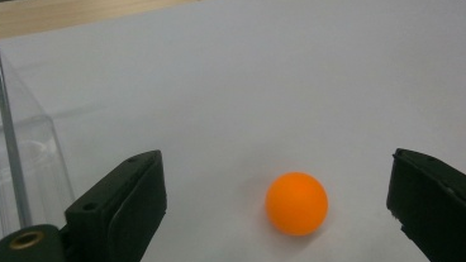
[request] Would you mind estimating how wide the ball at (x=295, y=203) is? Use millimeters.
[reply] 39 millimeters.
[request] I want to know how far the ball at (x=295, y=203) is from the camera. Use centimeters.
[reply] 16.5 centimeters.
